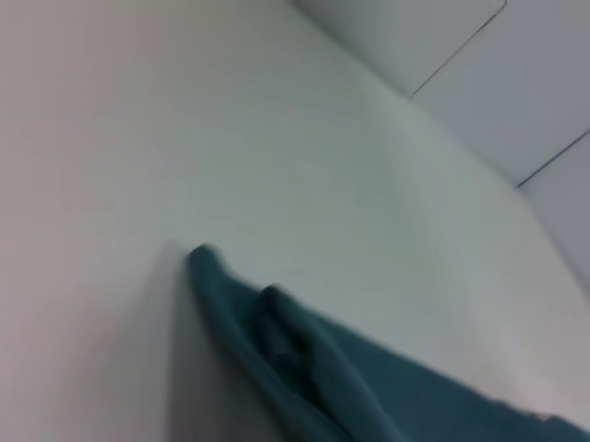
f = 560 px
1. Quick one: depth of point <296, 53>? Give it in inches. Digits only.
29.9
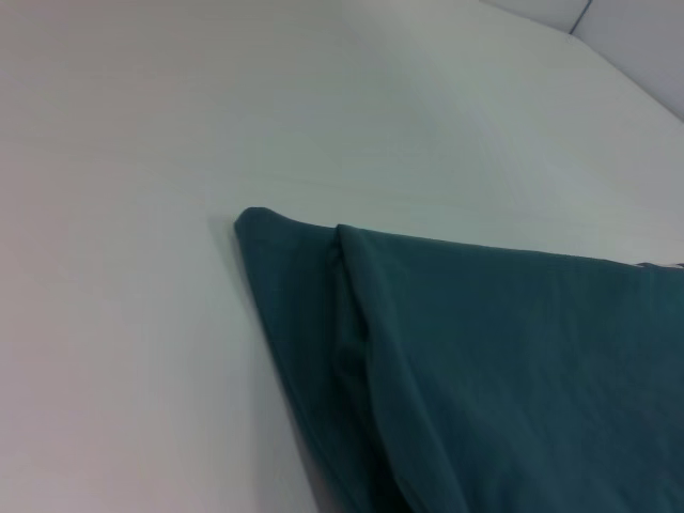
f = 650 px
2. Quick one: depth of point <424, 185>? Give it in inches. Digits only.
18.2
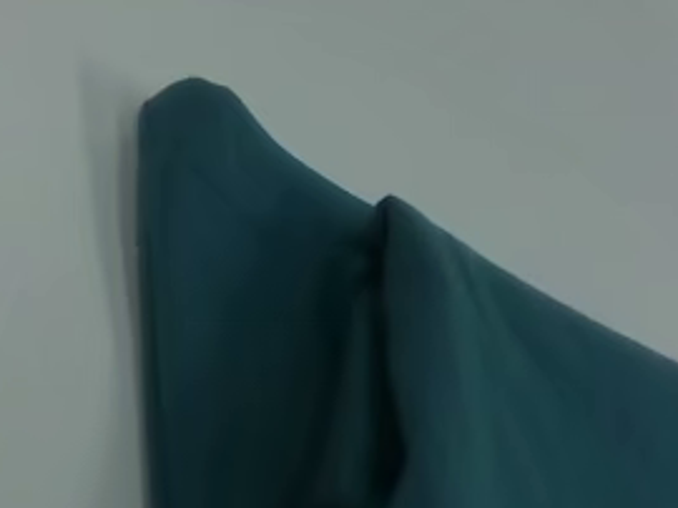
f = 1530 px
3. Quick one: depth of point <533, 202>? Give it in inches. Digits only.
16.2
